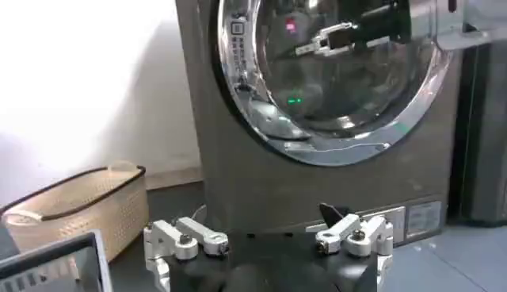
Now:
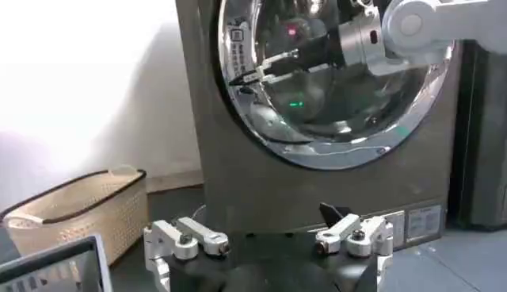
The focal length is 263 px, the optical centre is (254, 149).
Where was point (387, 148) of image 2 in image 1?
[387, 145]
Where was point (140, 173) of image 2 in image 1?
[140, 170]
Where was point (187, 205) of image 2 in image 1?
[186, 203]
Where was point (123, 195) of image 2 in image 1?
[123, 192]
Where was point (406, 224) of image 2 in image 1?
[406, 219]
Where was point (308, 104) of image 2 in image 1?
[306, 100]
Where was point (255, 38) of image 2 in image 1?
[255, 32]
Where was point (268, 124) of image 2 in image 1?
[267, 121]
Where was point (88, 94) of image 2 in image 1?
[87, 91]
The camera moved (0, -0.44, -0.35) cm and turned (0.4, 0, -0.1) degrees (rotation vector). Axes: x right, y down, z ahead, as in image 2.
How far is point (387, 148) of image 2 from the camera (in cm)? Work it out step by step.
In image 1: (387, 145)
Lens distortion: small
Without the rotation = (387, 145) rotated by (-0.4, 0, 0.1) degrees = (387, 147)
Parallax in y = 147 - 148 = -1 px, too small to triangulate
Depth: about 61.1 cm
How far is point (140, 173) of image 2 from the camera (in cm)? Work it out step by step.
In image 1: (140, 170)
Lens distortion: small
Without the rotation = (140, 170) rotated by (-0.4, 0, 0.1) degrees = (140, 172)
Parallax in y = 172 - 173 = -1 px, too small to triangulate
Depth: about 99.0 cm
